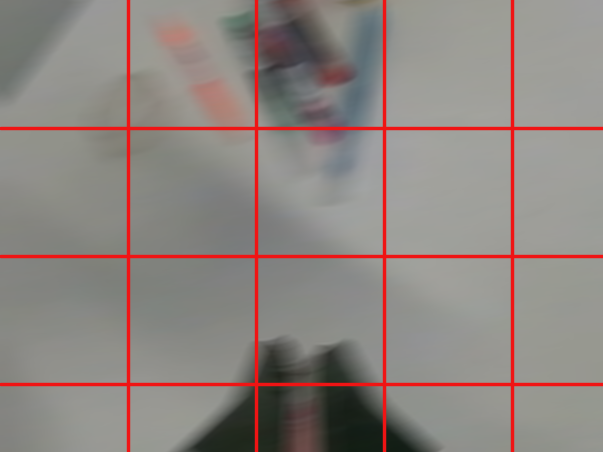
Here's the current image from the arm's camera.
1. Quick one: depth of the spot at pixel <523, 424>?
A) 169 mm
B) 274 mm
B
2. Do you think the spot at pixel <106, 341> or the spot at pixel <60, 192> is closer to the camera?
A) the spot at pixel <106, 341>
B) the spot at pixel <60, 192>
A
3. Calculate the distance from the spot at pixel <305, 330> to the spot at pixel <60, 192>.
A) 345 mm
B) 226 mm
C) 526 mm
B
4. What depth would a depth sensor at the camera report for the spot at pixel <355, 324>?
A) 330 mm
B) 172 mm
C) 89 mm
A
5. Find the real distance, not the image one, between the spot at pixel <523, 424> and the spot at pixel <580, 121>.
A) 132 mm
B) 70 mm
A
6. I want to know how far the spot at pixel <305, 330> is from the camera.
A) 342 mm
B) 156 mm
A
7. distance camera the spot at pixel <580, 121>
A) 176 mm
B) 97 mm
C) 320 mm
C
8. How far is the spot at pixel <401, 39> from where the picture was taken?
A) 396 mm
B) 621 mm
A
